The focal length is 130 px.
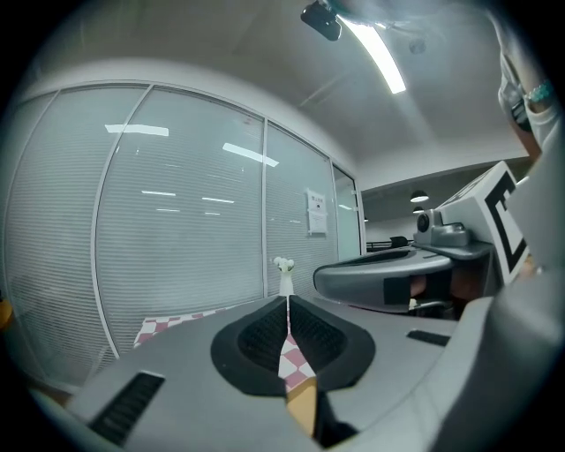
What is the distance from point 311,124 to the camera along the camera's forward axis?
63.89 inches

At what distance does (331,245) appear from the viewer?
1.562 m

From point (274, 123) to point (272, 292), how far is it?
5.277 feet

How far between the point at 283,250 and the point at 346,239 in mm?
1234

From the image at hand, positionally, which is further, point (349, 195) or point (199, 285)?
point (349, 195)

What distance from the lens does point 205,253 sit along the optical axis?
0.734 meters

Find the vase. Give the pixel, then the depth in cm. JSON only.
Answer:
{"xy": [283, 277], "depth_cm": 79.6}

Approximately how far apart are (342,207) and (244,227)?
1596 mm

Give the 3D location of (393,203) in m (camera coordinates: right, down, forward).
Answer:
(4.093, -0.888, 4.086)

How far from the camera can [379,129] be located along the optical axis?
78.15 inches

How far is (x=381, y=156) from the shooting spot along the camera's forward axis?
2084mm

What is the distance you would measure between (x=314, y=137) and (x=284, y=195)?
1150 millimetres

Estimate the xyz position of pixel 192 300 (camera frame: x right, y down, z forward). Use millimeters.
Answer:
(-537, 437, 642)

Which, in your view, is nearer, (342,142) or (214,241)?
(214,241)

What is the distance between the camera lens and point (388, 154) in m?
1.976

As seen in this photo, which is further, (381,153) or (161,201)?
(381,153)

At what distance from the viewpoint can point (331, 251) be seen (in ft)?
5.088

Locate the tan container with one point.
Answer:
[304, 407]

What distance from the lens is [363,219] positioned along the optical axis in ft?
7.552
